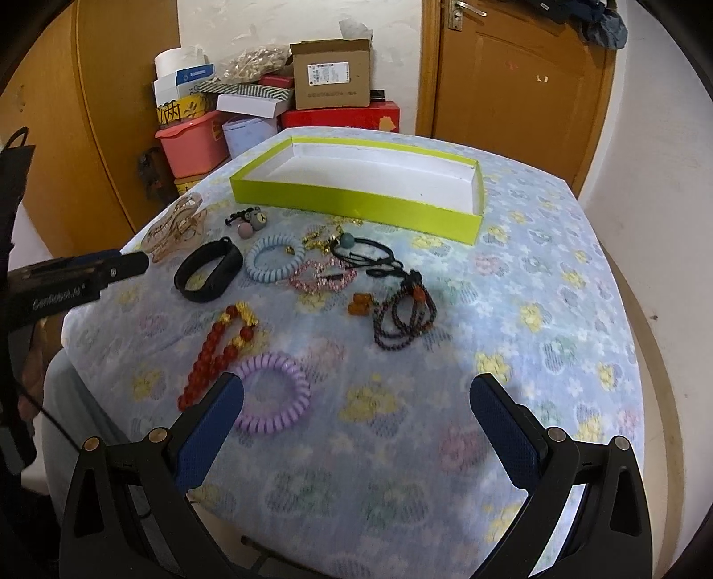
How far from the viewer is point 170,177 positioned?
2.493 ft

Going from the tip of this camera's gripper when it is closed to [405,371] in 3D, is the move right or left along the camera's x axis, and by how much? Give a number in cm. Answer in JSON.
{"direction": "right", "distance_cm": 3.0}

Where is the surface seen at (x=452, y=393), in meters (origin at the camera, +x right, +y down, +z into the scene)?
(0.060, 0.058, 0.153)

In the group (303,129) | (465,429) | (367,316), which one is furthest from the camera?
(303,129)

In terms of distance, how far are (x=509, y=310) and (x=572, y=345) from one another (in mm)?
65

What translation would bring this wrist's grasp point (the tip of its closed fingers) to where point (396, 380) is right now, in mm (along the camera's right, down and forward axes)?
(24, 13, 31)

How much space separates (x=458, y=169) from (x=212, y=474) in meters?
0.404

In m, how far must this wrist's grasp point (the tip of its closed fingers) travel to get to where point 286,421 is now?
0.050

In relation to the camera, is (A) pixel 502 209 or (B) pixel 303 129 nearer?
(A) pixel 502 209

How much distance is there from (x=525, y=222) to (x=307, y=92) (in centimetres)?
80.1

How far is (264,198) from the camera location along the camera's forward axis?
28.3 cm

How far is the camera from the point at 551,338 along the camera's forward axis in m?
0.173

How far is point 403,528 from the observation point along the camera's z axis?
0.103 m

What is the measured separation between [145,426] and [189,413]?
115 millimetres

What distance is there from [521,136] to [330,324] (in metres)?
1.190

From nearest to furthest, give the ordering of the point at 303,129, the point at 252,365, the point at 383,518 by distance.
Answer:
the point at 383,518 < the point at 252,365 < the point at 303,129

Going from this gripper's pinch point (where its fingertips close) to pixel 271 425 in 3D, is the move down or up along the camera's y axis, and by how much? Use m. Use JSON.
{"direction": "down", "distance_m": 0.033}

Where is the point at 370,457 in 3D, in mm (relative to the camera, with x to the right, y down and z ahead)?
(9, 85, 130)

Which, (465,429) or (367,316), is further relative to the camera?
(367,316)

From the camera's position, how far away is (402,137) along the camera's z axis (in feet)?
1.452

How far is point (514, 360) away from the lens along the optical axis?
0.163 meters

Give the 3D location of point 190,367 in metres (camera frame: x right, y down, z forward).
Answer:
(-0.115, 0.048, 0.163)

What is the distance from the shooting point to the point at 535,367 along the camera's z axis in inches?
6.25

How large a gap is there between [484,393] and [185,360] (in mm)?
187

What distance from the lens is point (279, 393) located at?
0.153 meters

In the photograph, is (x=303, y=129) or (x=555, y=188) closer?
(x=555, y=188)

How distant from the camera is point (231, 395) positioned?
91mm
